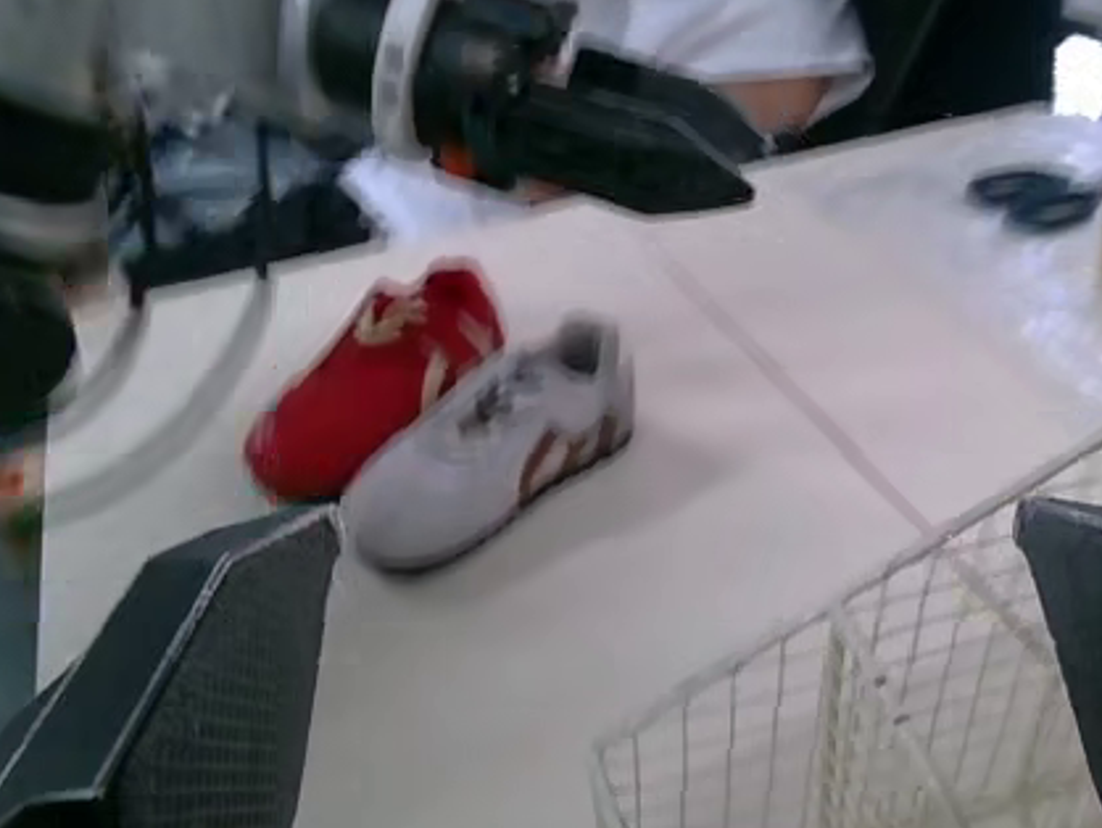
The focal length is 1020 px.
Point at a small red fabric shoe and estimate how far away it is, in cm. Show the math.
Location: (412, 344)
Edges: (258, 483), (482, 278)
Size in the image = √((482 − 258)² + (483 − 278)²) = 304 px
Real size ≈ 15.5 cm
Depth = focal length × real size ÷ size in the image = 1020 × 15.5 ÷ 304 = 52.0 cm
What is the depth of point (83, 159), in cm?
34.9
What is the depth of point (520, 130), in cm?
30.1
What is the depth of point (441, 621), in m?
0.436
